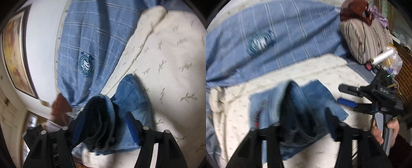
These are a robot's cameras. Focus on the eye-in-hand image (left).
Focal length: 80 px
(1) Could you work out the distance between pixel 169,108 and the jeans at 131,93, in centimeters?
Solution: 9.5cm
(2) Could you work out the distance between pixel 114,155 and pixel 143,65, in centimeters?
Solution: 27.9cm
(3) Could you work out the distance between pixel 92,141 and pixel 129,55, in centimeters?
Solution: 28.9cm
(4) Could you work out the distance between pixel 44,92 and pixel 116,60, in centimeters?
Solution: 151.5cm
